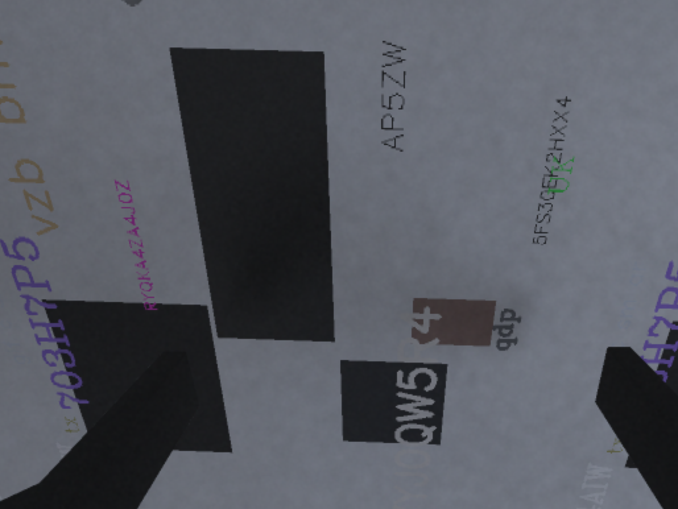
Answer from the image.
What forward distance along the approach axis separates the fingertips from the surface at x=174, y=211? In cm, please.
2.7 cm.
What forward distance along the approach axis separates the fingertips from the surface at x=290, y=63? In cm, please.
2.6 cm.
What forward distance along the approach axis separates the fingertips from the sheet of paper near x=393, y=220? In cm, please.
2.5 cm.
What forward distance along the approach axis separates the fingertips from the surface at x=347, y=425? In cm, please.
2.6 cm.
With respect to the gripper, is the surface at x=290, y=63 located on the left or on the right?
Left.
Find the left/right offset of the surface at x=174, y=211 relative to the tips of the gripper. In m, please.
0.064 m left.
